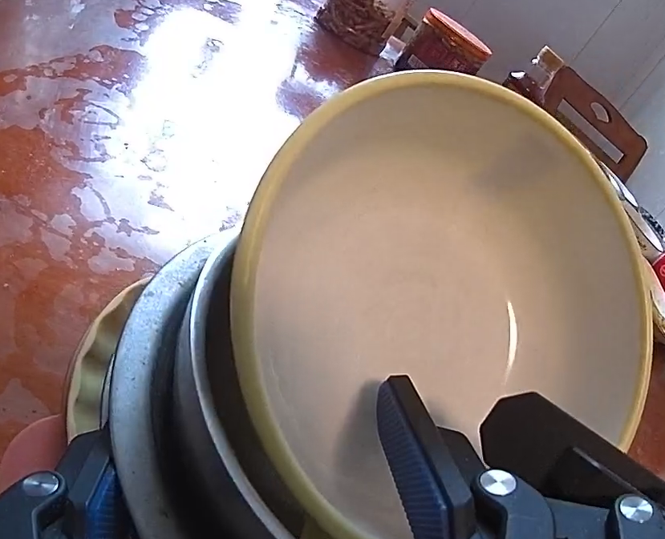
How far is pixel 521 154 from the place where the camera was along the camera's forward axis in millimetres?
127

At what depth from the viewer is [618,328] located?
0.399 feet

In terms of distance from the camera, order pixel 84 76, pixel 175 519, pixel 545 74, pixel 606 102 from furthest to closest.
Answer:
pixel 606 102, pixel 545 74, pixel 84 76, pixel 175 519

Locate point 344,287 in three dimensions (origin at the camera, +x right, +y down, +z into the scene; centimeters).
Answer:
(0.3, 0.5, 12.3)

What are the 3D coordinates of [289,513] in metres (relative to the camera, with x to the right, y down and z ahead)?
(-0.008, 0.049, 0.090)

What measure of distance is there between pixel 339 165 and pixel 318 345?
0.044m

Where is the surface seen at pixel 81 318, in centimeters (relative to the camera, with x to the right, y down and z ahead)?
(-9.5, 1.9, 16.9)

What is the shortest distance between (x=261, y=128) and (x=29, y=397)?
241mm

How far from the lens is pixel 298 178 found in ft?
0.357

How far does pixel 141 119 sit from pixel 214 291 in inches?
8.13

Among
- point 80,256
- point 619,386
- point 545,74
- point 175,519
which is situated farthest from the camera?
point 545,74

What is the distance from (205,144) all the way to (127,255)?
0.352 feet

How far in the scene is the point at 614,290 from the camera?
0.124 m

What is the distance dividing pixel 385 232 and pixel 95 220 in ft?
0.457

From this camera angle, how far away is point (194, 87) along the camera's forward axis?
1.033 feet

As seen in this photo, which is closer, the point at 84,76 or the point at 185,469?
the point at 185,469

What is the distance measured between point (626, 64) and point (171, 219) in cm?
171.9

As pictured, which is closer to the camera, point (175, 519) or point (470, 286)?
point (175, 519)

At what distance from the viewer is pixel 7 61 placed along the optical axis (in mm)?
229

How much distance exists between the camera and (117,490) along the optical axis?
79 mm

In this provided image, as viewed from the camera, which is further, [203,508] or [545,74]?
[545,74]

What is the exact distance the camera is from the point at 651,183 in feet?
4.161

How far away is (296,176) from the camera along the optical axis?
107 mm
